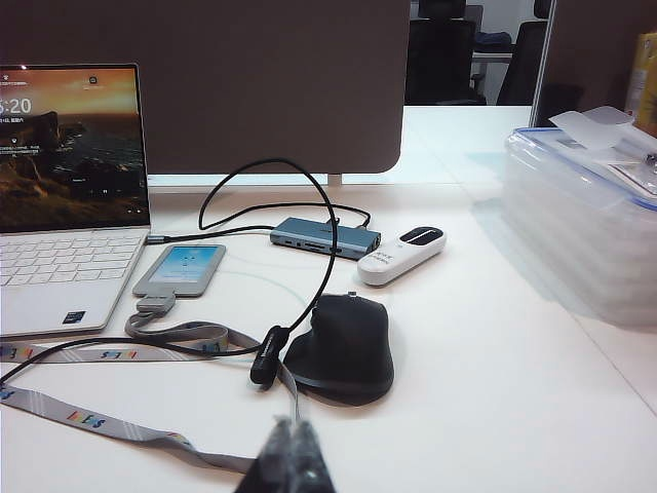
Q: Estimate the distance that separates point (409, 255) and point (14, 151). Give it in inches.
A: It comes to 19 inches.
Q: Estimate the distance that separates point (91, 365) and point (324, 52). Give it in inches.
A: It comes to 19 inches.
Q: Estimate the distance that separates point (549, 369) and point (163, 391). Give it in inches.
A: It comes to 11 inches.
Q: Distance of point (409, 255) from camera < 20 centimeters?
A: No.
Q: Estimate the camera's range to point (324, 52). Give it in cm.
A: Somewhere near 65 centimeters.
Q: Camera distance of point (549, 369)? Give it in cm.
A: 36 centimeters or so.
